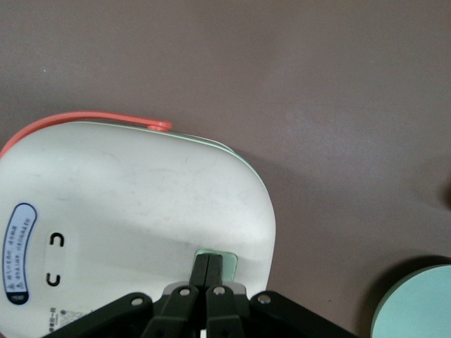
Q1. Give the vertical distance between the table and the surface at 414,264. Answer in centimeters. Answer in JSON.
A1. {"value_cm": 0.0}

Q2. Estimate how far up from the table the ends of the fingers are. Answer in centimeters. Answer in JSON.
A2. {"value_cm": 19.1}

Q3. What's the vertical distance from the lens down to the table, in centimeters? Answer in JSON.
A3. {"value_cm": 33.8}

